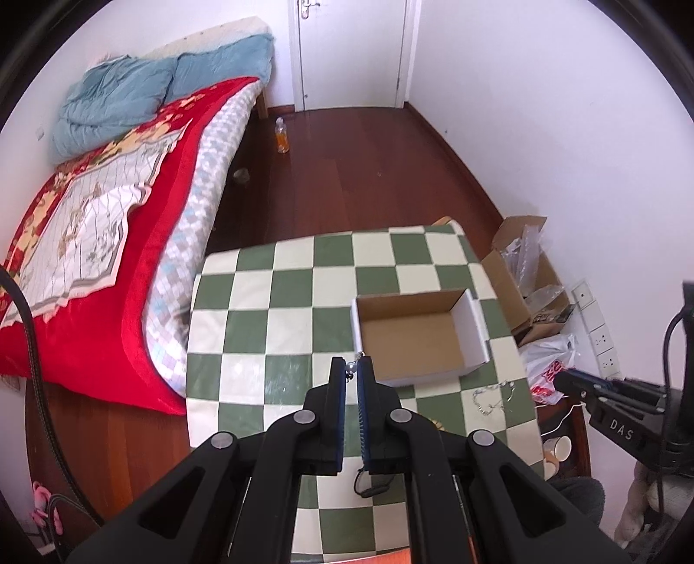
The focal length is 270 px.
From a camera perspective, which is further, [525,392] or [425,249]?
[425,249]

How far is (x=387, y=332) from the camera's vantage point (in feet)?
1.386

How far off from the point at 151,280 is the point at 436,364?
54.7cm

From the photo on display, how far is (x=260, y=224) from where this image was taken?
114.5 cm

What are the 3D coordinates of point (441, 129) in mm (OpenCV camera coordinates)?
(637, -1139, 1500)

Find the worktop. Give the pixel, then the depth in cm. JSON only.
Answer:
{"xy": [260, 330], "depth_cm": 42.0}

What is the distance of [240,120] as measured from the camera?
35.29 inches

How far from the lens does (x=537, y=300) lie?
0.814m

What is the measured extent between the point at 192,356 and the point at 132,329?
0.131 metres

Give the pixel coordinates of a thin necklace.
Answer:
[352, 365]

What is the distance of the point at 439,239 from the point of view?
0.528 m

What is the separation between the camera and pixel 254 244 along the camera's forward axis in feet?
3.557

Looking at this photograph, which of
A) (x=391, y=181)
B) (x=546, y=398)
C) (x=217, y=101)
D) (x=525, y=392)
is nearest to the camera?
(x=525, y=392)

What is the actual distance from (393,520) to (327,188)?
133.0cm

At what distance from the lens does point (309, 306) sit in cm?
44.5

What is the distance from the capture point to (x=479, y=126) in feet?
3.566

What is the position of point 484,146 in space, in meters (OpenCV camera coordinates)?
(0.713, -0.779, 1.113)

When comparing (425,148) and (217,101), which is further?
(425,148)

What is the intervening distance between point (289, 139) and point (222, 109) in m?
0.739
